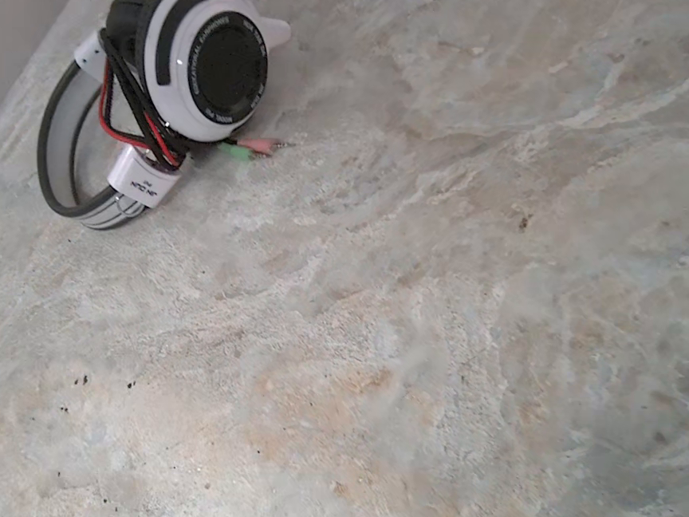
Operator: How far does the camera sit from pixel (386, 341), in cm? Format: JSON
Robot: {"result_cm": 32}
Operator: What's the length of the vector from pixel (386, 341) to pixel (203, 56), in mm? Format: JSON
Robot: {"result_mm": 212}
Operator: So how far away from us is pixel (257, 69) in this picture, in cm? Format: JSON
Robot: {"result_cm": 40}
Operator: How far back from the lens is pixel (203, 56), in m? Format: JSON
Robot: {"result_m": 0.37}
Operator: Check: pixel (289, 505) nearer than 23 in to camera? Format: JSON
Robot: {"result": true}
